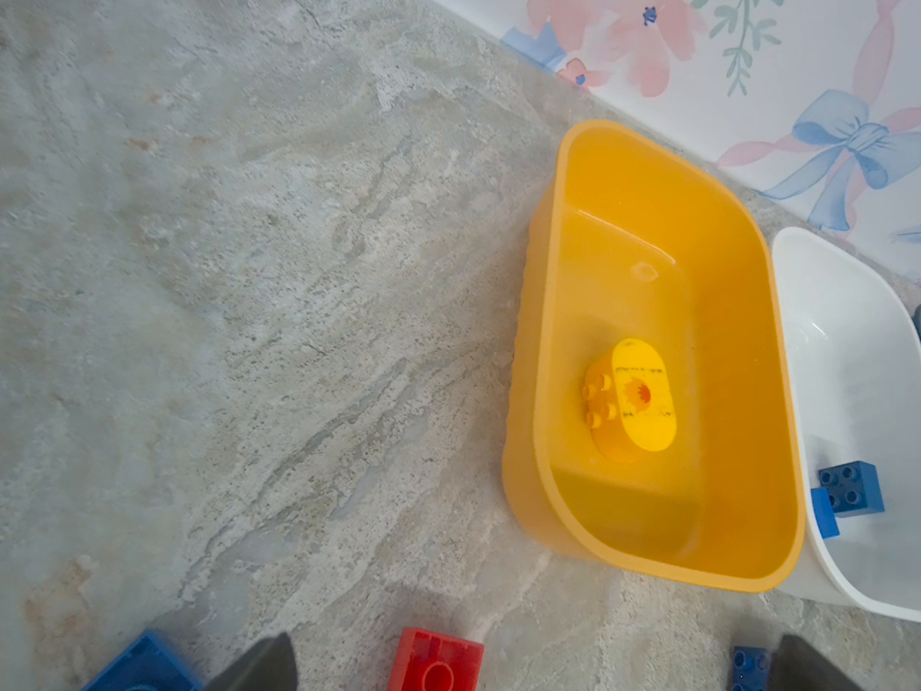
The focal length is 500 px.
Q: As seen in the frame, on which horizontal side of the fingertips is the blue lego seen at column 849, row 482?
A: right
Q: hand left of the blue block seen at column 751, row 657?
A: yes
Q: With respect to the picture, does the blue block seen at column 751, row 657 head down or up to reach the blue lego seen at column 849, row 482?
A: up
